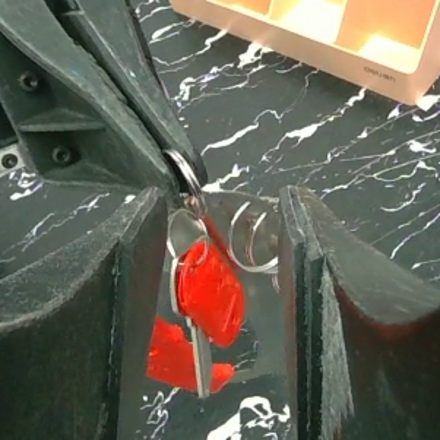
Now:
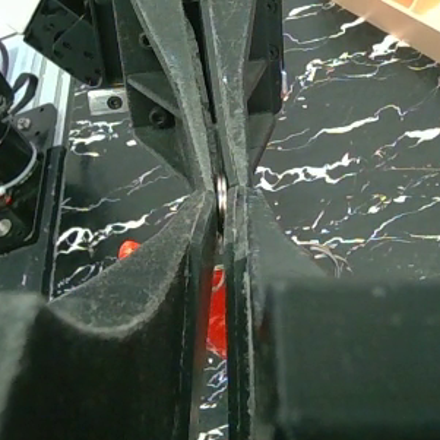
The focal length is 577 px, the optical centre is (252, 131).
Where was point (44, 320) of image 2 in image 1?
on the gripper
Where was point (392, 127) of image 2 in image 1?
[273, 131]
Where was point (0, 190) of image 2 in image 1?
out of view
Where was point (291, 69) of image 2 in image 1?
[165, 91]
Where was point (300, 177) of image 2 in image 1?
hidden
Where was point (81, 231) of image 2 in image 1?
out of view
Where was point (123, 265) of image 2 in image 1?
on the gripper
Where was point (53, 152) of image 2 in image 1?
out of view
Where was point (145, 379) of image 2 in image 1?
on the gripper
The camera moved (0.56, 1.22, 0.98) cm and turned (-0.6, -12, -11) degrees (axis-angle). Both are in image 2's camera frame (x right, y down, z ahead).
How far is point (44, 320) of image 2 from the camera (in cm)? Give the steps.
Match in image 1: it moves with the camera, so can't triangulate
Depth ≈ 3.9 cm
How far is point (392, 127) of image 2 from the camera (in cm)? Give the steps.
Match in image 1: (273, 131)
Lens distortion: small
With the camera's turn undone = (273, 131) rotated by (0.6, 12, 11) degrees = (396, 141)
Disparity in y = 141 - 127 = 14 px
Pixels from centre = 141 - 131 = 10 px
Depth = (focal length · move down - pixels from centre · move ahead) / disparity = (577 · 1.22 - 10 · 0.98) / 14 = (703.94 - 9.8) / 14 = 694.14 / 14 = 49.6 cm
